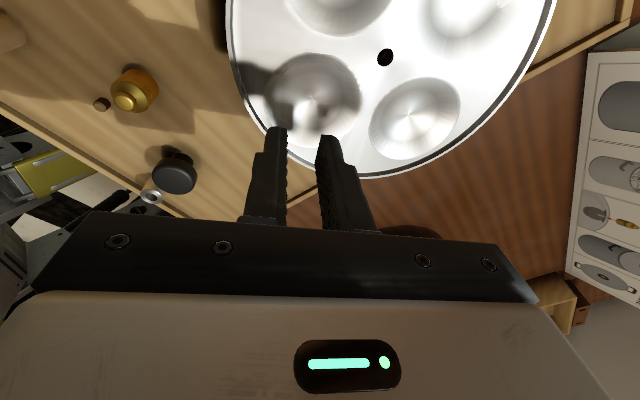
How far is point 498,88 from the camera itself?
165mm

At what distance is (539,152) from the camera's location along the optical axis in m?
0.266

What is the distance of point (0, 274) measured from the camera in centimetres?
39.0

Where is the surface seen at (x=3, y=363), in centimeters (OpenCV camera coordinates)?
(-4.4, 2.3, 3.6)

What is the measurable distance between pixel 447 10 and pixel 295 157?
4.78 inches

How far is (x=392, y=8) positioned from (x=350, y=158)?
3.62 inches

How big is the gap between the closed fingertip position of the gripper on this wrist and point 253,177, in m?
0.055

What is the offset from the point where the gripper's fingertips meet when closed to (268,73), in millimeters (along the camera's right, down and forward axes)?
(-19, -41, -2)

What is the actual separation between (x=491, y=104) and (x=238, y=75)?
16.1cm

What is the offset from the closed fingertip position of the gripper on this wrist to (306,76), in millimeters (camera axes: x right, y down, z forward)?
(2, -45, 9)

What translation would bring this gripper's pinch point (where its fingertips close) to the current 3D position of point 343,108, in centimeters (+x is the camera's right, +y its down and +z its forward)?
(2.6, -3.0, 2.3)

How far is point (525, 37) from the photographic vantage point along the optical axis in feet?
0.475

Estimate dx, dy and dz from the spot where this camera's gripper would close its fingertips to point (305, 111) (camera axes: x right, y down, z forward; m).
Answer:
(0.001, -0.029, 0.027)

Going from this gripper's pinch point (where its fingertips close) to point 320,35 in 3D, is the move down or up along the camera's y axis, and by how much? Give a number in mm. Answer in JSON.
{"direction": "up", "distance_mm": 55}

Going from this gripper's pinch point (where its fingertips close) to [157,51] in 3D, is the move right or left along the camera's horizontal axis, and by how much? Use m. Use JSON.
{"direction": "left", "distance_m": 0.095}

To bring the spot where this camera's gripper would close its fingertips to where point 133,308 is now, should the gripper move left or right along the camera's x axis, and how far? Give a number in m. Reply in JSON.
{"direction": "left", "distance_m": 0.021}

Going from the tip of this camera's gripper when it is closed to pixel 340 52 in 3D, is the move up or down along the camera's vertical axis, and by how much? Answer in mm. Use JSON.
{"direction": "up", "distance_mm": 50}

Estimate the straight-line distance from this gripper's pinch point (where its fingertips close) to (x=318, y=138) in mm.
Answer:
37

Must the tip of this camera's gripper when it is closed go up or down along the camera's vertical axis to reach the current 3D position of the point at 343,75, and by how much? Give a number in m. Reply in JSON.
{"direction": "up", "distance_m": 0.043}

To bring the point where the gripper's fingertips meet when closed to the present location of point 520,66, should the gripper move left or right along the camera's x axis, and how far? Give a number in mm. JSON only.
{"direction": "right", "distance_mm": 130}
